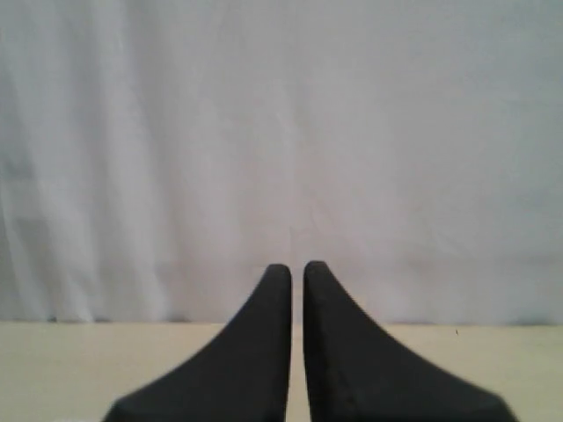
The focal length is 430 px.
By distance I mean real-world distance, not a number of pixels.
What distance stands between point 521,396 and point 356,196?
1.075ft

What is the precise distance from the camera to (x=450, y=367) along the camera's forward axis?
0.588 metres

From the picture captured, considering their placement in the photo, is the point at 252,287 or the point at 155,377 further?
the point at 252,287

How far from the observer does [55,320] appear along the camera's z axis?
82.7cm

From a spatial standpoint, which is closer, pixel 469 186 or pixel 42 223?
pixel 469 186

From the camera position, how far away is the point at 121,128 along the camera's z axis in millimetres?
712

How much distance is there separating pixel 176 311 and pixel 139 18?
0.491m

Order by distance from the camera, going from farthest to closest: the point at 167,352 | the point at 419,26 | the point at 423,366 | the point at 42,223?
1. the point at 42,223
2. the point at 167,352
3. the point at 419,26
4. the point at 423,366

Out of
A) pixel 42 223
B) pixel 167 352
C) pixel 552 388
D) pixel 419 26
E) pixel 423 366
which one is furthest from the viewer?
pixel 42 223

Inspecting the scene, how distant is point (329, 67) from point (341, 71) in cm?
1.9

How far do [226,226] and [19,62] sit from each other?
43.1 cm

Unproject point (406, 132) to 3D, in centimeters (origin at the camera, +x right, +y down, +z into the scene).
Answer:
(18.5, -8.9, 63.7)

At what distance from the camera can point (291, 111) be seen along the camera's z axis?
658 millimetres

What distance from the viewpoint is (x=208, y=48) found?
0.659 metres

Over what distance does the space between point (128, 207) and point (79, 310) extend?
0.234m

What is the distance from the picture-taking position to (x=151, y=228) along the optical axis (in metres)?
0.747

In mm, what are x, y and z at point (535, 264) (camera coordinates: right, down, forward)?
(380, 107, 654)

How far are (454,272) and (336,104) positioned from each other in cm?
31.9

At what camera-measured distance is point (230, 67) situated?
2.161 ft

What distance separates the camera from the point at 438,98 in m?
0.618

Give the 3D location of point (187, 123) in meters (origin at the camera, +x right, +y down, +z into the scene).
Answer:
(-0.147, -0.110, 0.690)

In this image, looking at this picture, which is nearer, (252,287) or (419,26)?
(419,26)

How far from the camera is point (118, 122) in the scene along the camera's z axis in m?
0.710
